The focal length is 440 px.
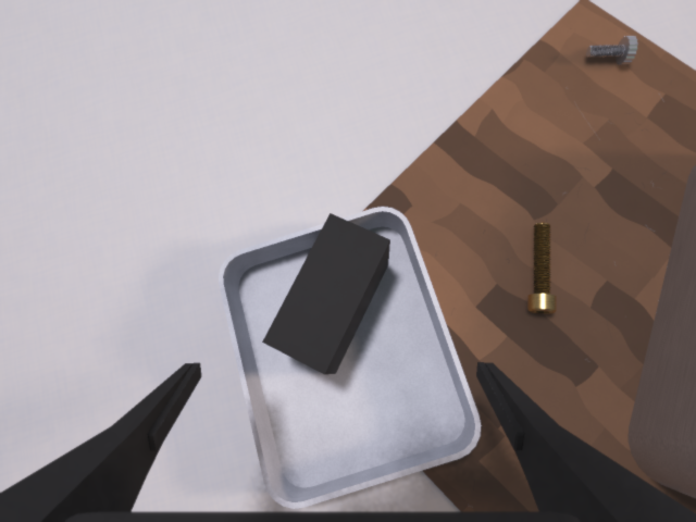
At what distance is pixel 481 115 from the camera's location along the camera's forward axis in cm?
24.3

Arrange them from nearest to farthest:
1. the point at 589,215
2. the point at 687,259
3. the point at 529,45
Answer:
the point at 687,259 < the point at 589,215 < the point at 529,45

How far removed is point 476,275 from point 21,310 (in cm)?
24.4

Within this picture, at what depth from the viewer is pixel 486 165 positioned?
0.236 meters

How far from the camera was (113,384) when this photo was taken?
0.730ft

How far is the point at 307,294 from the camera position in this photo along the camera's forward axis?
17.7 cm

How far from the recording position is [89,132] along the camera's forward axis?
26.0cm

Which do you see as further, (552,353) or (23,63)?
(23,63)

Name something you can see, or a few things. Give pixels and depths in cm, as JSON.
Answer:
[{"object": "block", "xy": [330, 295], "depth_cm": 17.6}, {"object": "bolt", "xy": [542, 273], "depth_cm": 21.0}, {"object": "tray", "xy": [374, 388], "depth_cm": 20.9}]

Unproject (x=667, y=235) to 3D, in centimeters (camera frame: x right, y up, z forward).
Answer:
(16.1, 1.3, 22.0)

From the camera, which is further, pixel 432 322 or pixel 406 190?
pixel 406 190

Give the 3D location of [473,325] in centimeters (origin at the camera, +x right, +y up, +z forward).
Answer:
(6.2, -3.2, 21.6)

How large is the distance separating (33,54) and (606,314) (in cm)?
36.8

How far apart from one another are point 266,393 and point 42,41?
26.6 cm

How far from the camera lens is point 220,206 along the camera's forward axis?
0.795 ft

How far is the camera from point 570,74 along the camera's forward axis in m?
0.245

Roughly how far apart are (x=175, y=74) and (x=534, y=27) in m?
0.216

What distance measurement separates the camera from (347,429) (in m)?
0.205
